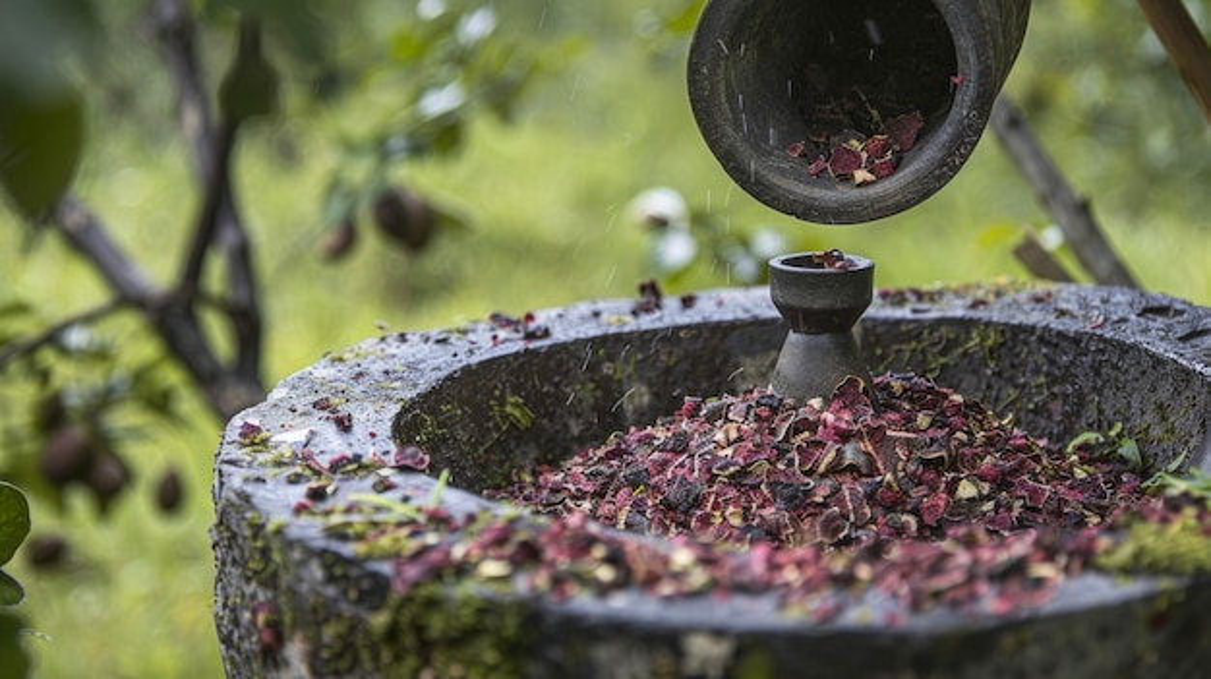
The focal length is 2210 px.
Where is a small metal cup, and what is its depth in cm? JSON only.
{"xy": [819, 322], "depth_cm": 113.6}
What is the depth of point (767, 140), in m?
1.14
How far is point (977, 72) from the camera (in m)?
1.07
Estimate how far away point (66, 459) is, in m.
1.50
